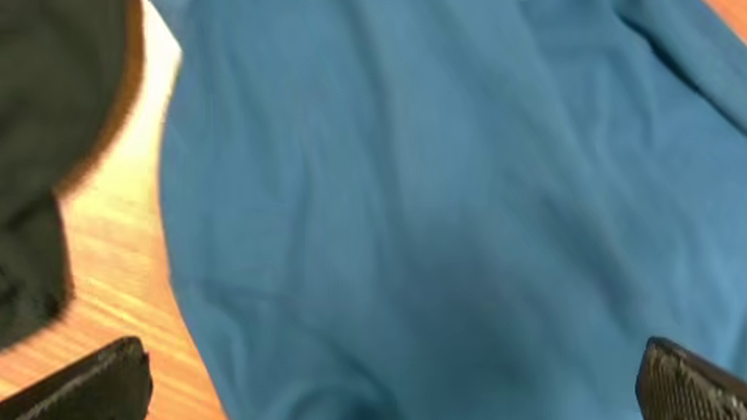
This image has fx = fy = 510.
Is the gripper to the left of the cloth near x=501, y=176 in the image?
Yes.

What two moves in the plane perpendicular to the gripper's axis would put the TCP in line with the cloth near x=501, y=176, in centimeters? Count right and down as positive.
(8.0, 9.4)

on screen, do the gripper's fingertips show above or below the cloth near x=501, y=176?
Below.

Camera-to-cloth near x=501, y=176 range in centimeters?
38.7

